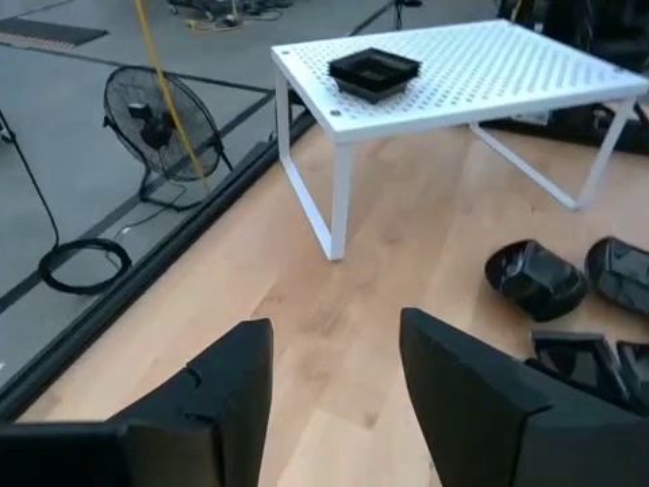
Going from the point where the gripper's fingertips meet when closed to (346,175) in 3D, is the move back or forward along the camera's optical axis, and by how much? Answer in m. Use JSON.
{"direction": "forward", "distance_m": 0.284}

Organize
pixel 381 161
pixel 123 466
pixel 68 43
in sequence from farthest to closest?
pixel 68 43, pixel 381 161, pixel 123 466

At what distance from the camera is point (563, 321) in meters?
0.414

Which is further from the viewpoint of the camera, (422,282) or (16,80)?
(16,80)

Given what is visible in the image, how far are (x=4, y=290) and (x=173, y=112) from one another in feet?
3.311

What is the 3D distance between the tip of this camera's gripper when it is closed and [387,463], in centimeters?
24.8

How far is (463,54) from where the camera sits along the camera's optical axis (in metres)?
0.499

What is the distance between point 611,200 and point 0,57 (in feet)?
14.610

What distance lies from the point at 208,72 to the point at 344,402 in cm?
326.2

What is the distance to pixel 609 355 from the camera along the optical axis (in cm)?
36.8

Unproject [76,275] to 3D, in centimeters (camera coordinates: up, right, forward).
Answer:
(-11.7, -91.4, 154.1)

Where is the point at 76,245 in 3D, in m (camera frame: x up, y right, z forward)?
(-0.006, -0.810, 1.365)

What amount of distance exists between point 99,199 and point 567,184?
6.431 ft

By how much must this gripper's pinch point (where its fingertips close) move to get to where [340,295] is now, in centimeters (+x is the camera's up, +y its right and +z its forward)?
(-3.1, 1.3, 32.1)

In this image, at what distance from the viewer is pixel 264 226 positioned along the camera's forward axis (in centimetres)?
50.9

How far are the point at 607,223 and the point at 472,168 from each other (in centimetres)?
17.0

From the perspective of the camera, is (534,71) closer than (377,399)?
No

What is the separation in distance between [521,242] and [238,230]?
30.1cm

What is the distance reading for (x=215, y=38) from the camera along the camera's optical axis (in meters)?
3.730

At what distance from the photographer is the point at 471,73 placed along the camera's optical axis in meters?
0.457

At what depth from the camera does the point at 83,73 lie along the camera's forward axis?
3.164 m

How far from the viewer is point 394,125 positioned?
375 mm

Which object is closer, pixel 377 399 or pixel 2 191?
pixel 377 399

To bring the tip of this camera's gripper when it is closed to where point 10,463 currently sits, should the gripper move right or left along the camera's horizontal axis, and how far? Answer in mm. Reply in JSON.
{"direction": "left", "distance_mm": 28}

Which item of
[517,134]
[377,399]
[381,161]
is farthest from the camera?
[517,134]

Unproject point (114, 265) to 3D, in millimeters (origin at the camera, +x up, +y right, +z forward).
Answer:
(-83, -785, 1575)

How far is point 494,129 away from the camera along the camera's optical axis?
2.275 feet
